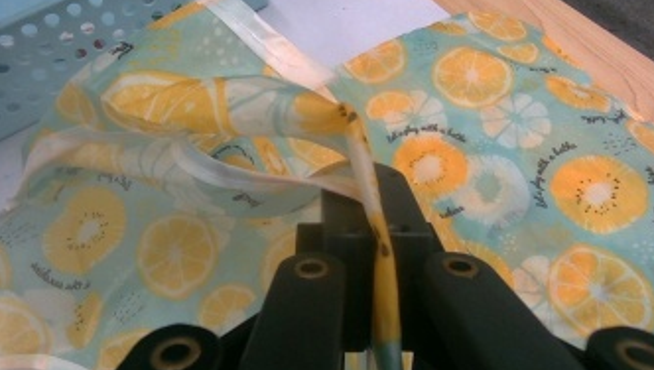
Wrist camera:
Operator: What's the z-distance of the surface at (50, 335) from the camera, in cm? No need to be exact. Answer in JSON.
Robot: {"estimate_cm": 23}
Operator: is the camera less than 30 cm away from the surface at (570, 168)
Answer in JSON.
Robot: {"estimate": true}
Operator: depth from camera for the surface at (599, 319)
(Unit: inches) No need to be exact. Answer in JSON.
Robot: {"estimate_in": 9}
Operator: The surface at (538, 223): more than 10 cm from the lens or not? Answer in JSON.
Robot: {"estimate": true}
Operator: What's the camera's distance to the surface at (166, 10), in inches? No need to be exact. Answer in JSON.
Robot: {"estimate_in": 12}
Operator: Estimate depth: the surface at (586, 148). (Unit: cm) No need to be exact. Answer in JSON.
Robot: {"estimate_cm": 26}
